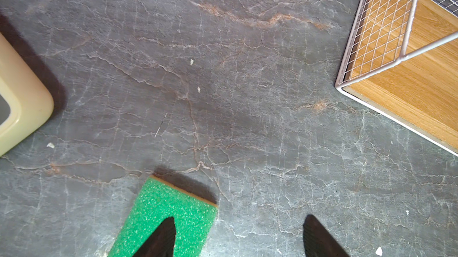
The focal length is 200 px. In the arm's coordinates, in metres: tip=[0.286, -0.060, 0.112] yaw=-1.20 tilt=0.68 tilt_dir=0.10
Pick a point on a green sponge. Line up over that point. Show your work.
Green sponge: pixel (163, 200)
Going straight down, the gripper lands at: (214, 191)
Offset right in the picture ≈ -0.045 m
Offset up in the picture ≈ -0.002 m
Picture right, in the arm's axes = (cos(yaw), sin(yaw)) = (cos(-1.20), sin(-1.20)) = (0.362, -0.932)
Picture up, in the arm's axes = (-sin(yaw), cos(yaw)) = (0.932, 0.362)
Move = offset right × picture right + offset up × picture up = -0.045 × (0.362, -0.932) + (-0.002) × (0.932, 0.362) = (-0.018, 0.041) m
New position = tip + move = (0.286, -0.060) + (-0.018, 0.041) = (0.268, -0.019) m
Distance to move = √((-0.018)² + 0.041²) = 0.045 m
Lined up to begin with (within 0.02 m)? 0.045 ≥ 0.02, so no
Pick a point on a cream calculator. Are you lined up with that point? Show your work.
Cream calculator: pixel (8, 103)
Going straight down, the gripper lands at: (214, 191)
Offset right in the picture ≈ -0.162 m
Offset up in the picture ≈ 0.071 m
Picture right, in the arm's axes = (cos(yaw), sin(yaw)) = (cos(-1.20), sin(-1.20)) = (0.362, -0.932)
Picture up, in the arm's axes = (-sin(yaw), cos(yaw)) = (0.932, 0.362)
Move = offset right × picture right + offset up × picture up = -0.162 × (0.362, -0.932) + 0.071 × (0.932, 0.362) = (0.008, 0.177) m
New position = tip + move = (0.286, -0.060) + (0.008, 0.177) = (0.294, 0.117) m
Distance to move = √(0.008² + 0.177²) = 0.177 m
Lined up (within 0.02 m)? 0.177 ≥ 0.02, so no
